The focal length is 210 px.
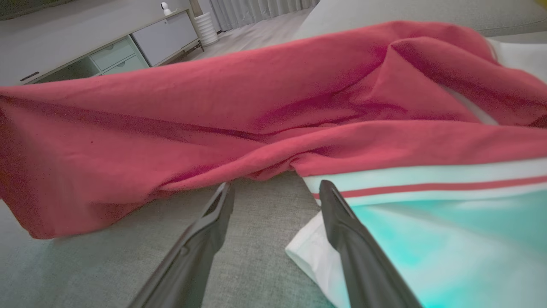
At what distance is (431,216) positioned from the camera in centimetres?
9.8

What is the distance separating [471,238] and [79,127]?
0.245m

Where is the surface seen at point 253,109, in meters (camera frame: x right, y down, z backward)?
(-0.014, -0.042, -0.143)

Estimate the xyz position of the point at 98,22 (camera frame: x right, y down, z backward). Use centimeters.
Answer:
(-163.3, -138.2, -186.5)

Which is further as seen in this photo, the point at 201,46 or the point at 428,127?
the point at 201,46

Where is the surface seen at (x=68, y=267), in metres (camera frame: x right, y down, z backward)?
(-0.170, 0.079, -0.167)

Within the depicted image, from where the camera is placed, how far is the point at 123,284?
0.455 feet

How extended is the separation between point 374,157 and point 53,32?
8.531 feet

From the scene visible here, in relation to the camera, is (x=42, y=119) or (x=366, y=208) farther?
(x=42, y=119)

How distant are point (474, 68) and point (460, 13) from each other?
44.1 cm

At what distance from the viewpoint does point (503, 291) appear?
0.255 feet

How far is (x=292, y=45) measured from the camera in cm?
13.2

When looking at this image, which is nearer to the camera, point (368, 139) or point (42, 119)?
point (368, 139)

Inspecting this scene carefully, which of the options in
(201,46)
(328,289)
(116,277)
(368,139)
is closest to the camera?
(328,289)

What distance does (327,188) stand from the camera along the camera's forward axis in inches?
3.80

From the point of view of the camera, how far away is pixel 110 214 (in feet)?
0.568

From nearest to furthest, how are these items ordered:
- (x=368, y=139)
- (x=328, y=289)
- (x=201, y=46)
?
(x=328, y=289) → (x=368, y=139) → (x=201, y=46)

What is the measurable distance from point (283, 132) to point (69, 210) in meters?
0.187

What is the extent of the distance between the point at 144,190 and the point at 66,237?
0.127 meters

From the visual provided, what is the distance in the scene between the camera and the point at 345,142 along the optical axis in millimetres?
124

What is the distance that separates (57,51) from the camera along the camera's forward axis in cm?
161.4

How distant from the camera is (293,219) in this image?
12.8 centimetres

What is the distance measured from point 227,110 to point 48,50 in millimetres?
2444
